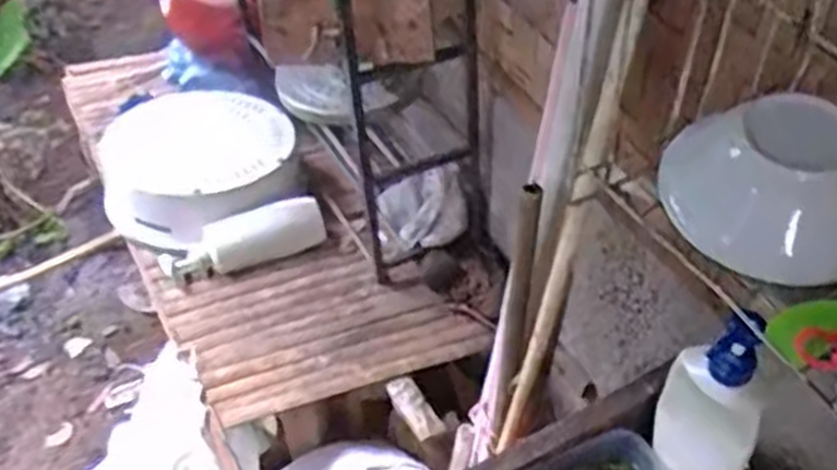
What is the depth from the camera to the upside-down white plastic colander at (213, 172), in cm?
138.2
